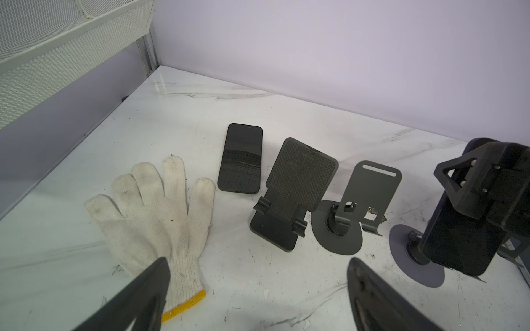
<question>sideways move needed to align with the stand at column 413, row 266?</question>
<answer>To line the gripper up with the stand, it needs to move 23.0 centimetres to the right.</answer>
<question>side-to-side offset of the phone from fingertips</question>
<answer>The left/right gap between the gripper fingers and the phone measures 24.4 centimetres to the right.</answer>
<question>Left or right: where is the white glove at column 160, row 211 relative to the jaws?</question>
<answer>Relative to the end effector, the white glove falls on the left.</answer>
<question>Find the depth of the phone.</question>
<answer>The distance from the camera to the phone is 22.9 centimetres.</answer>
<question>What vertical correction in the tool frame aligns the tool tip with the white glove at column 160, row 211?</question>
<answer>The gripper's vertical error to the white glove at column 160, row 211, expressed in its own frame, is 8.9 centimetres down.</answer>
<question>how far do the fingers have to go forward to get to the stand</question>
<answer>Along the tool axis, the stand sits beyond the tool tip by 12.1 centimetres.</answer>
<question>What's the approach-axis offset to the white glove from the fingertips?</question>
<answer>For the fingertips to be even with the white glove, the arm must advance 14.5 centimetres.</answer>
